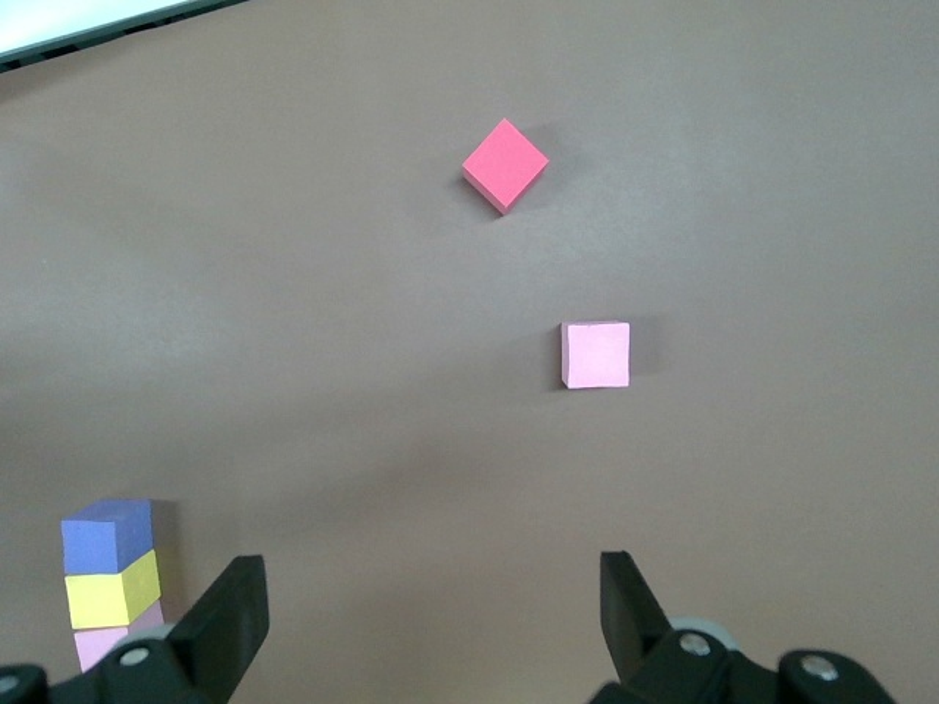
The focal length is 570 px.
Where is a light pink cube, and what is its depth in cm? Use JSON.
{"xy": [597, 354], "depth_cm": 56.4}
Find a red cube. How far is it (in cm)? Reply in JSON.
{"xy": [506, 165], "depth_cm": 54.8}
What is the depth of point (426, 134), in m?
0.593
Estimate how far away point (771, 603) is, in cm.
63.5
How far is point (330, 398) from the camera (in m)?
0.632
